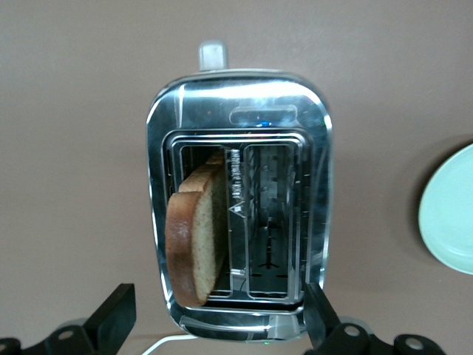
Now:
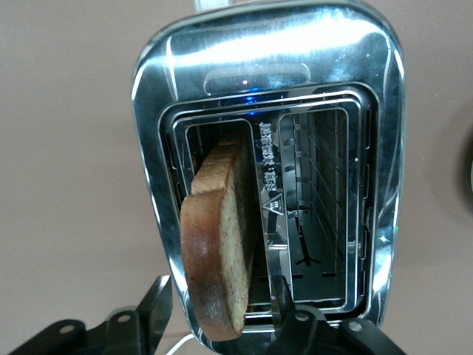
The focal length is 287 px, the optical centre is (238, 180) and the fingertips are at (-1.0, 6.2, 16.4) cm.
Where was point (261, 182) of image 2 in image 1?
[230, 191]
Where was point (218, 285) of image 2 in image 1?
[187, 256]
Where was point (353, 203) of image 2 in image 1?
[295, 214]
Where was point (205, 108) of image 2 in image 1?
[196, 135]
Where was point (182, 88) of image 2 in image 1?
[181, 120]
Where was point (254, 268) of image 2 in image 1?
[224, 266]
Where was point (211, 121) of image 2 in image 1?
[199, 144]
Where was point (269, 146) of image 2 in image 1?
[237, 166]
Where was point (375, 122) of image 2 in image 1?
[310, 157]
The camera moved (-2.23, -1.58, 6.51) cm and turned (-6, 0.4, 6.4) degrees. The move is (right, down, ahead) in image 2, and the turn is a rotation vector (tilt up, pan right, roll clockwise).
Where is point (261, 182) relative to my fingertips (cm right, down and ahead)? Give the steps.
Same point in image 1: (230, 191)
Lens distortion: small
With the camera's turn undone = (230, 191) rotated by (6, -0.4, -6.4) degrees = (228, 162)
Disparity in x = 228 - 261 = -33 px
Pixels from centre = 228 - 238 = -10 px
Depth = (focal length * move right - pixels from centre * move ahead) / disparity = (287 * (-2.23) - (-10) * 6.51) / (-33) = (-640.01 - (-65.1)) / (-33) = -574.91 / (-33) = 17.4 cm
Right of the camera = (x - centre x) * depth / focal length = (261 - 238) * 17.4 / 287 = 1.4 cm
Down from the camera = (y - centre y) * depth / focal length = (182 - 180) * 17.4 / 287 = 0.1 cm
Offset = (right, down, depth) - fingertips = (1.4, 0.1, 17.4) - (-1.0, 6.2, 16.4) = (2.4, -6.1, 1.0) cm
Between the fingers? no
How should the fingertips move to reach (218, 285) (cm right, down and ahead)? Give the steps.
Same point in image 1: (187, 256)
Lens distortion: small
With the camera's turn undone = (187, 256) rotated by (6, -0.4, -6.4) degrees = (193, 230)
Disparity in y = 230 - 285 = -55 px
Pixels from centre = 230 - 180 = 50 px
Depth = (focal length * move down - pixels from centre * move ahead) / disparity = (287 * (-1.58) - 50 * 6.51) / (-55) = (-453.46 - 325.5) / (-55) = -778.96 / (-55) = 14.2 cm
Right of the camera = (x - centre x) * depth / focal length = (218 - 238) * 14.2 / 287 = -1.0 cm
Down from the camera = (y - centre y) * depth / focal length = (285 - 180) * 14.2 / 287 = 5.2 cm
Offset = (right, down, depth) - fingertips = (-1.0, 5.2, 14.2) - (-1.0, 6.2, 16.4) = (0.0, -1.0, -2.2) cm
Between the fingers? maybe
